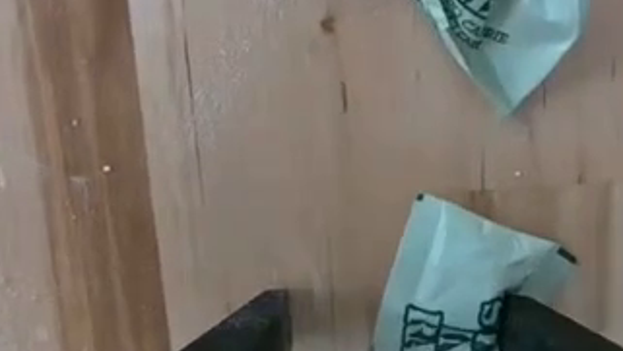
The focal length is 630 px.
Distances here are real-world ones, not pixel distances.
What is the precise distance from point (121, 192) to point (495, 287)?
6.2 centimetres

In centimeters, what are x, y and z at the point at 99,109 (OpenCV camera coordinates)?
(-3.2, -1.0, 9.9)

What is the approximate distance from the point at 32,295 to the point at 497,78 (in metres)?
0.082

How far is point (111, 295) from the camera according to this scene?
10.4 centimetres

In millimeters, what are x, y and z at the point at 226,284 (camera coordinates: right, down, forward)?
(-14, 18, 104)

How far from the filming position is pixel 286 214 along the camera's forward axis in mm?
103

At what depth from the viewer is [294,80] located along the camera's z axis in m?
0.100

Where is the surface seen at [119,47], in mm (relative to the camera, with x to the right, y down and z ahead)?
(-29, -19, 98)

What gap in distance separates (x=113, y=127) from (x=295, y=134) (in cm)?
2.8

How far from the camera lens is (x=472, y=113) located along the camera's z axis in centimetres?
10.2

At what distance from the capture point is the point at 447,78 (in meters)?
0.101

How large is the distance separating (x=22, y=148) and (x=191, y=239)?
0.029 m

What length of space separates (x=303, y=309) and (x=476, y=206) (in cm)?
3.4

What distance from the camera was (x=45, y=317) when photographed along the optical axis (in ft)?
0.340

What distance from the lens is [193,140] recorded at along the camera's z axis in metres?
0.100

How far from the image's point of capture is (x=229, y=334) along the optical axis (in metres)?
0.087

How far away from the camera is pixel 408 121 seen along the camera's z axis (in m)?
0.101

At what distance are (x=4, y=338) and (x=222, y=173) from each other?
1.78 inches
